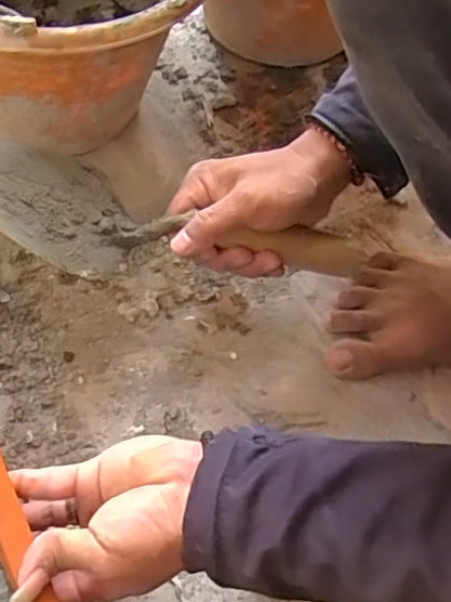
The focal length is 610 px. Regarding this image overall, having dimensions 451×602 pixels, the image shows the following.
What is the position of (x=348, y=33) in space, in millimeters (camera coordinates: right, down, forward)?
(48, -109, 252)

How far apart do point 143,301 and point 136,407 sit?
0.08m

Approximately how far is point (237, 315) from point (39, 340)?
6.21 inches

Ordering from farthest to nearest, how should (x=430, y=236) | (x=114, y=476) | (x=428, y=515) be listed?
(x=430, y=236)
(x=114, y=476)
(x=428, y=515)

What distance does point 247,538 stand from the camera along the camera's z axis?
0.31 m

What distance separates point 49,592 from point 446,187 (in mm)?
302

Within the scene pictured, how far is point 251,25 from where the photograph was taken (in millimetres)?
561

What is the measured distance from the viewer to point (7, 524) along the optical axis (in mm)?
330

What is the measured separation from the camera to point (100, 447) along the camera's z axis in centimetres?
43.4

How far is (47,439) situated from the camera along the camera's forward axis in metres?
0.43

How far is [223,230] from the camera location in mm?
390

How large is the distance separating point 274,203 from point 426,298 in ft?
0.54

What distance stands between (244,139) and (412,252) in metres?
0.18

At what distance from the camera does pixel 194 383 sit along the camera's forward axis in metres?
0.47

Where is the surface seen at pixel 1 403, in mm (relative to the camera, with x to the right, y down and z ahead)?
(-165, 75, 429)

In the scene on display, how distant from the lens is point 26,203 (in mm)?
364

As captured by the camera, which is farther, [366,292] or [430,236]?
[430,236]

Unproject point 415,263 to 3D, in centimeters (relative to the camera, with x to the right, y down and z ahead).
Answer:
(14.6, -3.2, 52.2)

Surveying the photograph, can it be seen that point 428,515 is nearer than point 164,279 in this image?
Yes

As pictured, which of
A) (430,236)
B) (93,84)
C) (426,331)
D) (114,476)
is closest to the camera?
(114,476)

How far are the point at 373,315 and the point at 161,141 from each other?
238mm

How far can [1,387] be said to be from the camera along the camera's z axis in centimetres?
43.3
